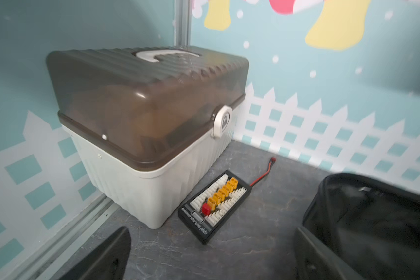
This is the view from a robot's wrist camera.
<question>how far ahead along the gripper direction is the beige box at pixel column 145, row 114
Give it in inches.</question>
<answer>3.6 in</answer>
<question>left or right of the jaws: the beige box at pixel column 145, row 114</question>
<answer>left</answer>
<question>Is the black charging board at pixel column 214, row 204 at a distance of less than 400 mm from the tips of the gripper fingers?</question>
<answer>yes</answer>
